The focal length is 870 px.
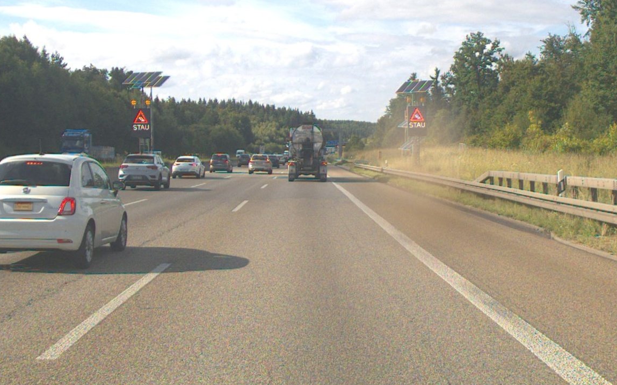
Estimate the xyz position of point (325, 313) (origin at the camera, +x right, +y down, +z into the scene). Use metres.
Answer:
(0.18, 1.17, 8.88)

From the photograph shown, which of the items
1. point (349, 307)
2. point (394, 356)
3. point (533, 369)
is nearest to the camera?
point (533, 369)

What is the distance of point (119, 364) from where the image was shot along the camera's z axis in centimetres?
664

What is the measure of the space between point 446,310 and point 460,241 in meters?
8.00

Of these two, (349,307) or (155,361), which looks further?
(349,307)

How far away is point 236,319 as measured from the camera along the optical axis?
27.9 feet

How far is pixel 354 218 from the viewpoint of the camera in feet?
76.1

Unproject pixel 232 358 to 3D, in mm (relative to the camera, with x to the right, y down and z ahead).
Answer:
(-594, 1241, 6872)

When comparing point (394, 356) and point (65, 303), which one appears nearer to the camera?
point (394, 356)

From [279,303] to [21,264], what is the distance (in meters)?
3.83

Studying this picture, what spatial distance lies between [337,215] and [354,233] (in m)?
5.61

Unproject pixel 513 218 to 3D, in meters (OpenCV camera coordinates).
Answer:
(5.33, 0.64, 22.49)

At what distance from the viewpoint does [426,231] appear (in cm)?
1904

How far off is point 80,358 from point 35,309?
2547 mm

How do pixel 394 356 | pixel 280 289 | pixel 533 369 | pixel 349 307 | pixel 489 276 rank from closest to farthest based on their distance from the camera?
pixel 533 369, pixel 394 356, pixel 349 307, pixel 280 289, pixel 489 276

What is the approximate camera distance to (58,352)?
7.12 meters

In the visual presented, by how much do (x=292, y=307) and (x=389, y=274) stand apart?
2.91 metres

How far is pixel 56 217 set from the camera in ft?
34.9

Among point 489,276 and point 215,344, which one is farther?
point 489,276

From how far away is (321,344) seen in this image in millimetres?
7308

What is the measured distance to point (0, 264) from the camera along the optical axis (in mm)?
11109

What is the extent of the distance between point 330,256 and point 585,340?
23.0 ft

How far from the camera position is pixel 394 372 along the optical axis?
20.9 feet
